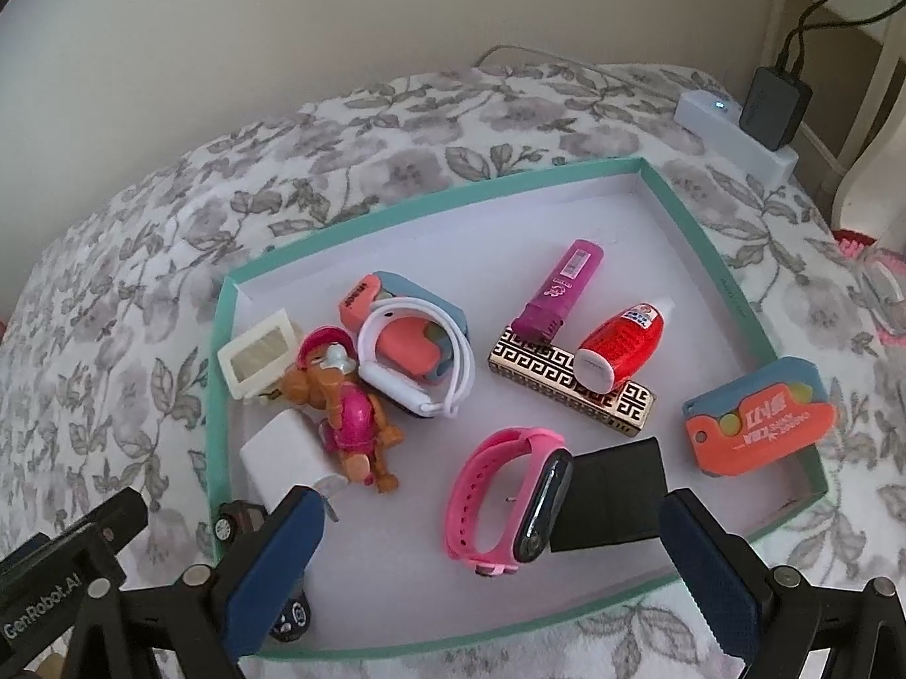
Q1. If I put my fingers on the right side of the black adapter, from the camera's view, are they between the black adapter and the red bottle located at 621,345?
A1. no

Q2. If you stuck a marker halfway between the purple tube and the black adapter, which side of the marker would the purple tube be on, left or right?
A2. left

